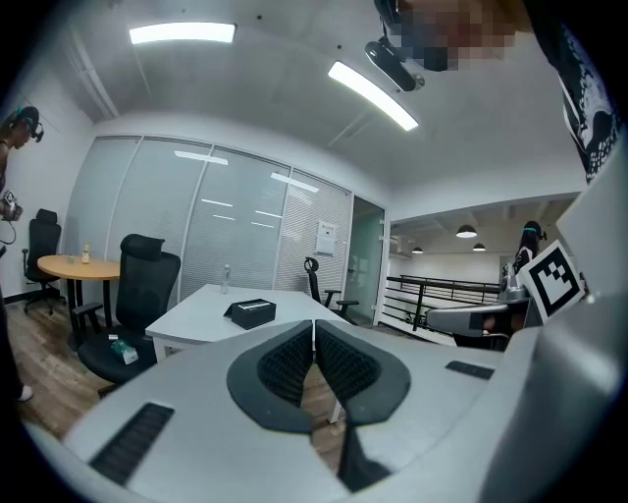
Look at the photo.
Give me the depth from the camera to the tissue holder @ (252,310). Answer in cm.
63.3 cm
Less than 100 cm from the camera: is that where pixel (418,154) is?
no
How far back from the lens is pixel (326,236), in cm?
210.6 cm
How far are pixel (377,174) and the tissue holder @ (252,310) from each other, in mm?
3188 mm
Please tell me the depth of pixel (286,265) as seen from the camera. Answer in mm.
1837 mm
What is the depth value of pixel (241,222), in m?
1.631 m
